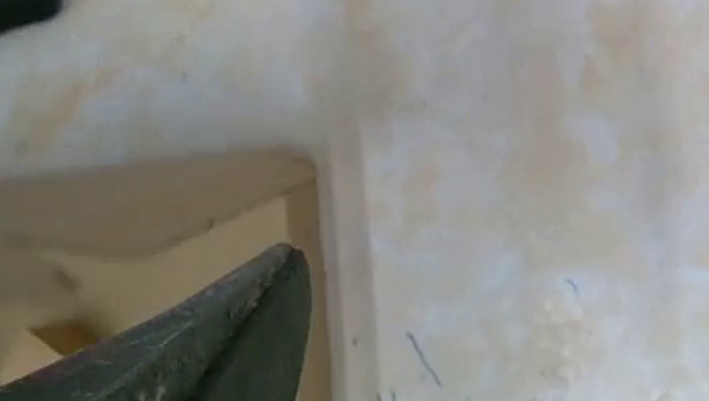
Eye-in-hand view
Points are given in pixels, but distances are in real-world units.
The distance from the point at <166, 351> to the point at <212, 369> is 0.8 cm.
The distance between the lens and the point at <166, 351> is 10.2 cm.
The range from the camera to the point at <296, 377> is 14.6 cm.
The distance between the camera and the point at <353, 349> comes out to 36.4 cm.
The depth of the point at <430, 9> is 35.0 cm.
